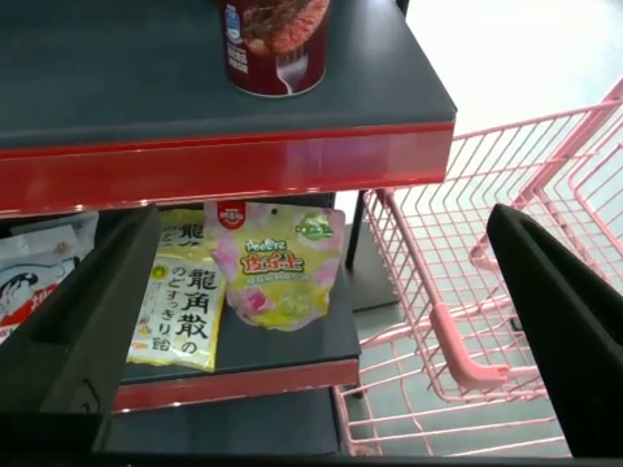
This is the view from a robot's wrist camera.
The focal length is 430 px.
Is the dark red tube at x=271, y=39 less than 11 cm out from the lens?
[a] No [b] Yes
a
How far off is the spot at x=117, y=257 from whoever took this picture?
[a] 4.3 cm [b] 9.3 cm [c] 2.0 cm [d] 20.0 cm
b
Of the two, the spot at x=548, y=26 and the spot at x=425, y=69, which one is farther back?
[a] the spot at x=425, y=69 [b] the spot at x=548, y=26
b
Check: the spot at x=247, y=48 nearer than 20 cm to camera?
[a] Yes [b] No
b
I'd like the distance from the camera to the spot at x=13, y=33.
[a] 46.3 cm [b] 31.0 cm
b
